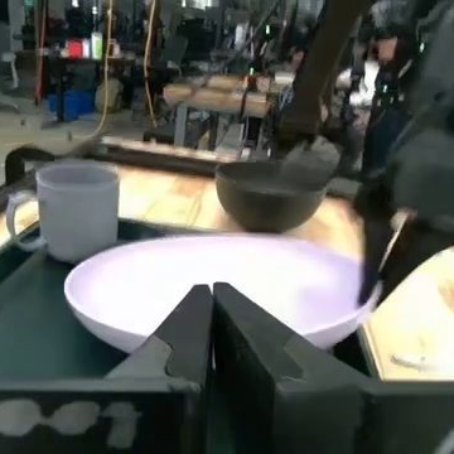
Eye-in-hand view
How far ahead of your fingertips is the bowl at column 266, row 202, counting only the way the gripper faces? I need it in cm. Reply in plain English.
40 cm ahead.

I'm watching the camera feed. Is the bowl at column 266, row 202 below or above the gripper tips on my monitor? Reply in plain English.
In the image, the bowl at column 266, row 202 is above the gripper tips.

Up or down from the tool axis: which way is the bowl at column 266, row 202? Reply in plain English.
The gripper should go down.

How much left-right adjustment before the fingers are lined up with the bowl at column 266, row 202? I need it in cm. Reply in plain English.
10 cm right, approximately.

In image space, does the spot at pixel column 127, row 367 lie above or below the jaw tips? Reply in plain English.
The spot at pixel column 127, row 367 appears below the jaw tips in the frame.

